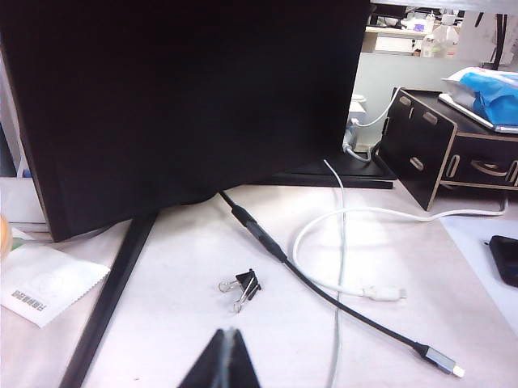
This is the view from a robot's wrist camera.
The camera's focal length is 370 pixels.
### In this image, is the binder clip @ x=248, y=283 less than 40 centimeters from the tips of the fingers?
[A] Yes [B] No
[A]

